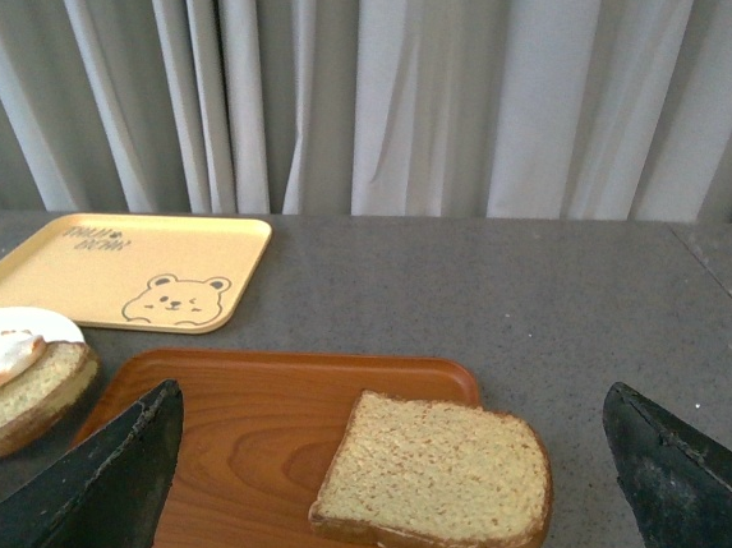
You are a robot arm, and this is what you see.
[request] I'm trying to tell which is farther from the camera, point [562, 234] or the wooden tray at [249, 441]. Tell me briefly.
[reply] Point [562, 234] lies farther out.
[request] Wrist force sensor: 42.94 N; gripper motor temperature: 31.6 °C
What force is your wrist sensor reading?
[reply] 42.94 N
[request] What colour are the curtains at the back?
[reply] Light grey
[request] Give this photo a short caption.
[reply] A slice of bread rests on a brown tray on a dark tabletop.
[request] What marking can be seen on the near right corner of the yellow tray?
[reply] It has a line drawing of a winking bear's face.
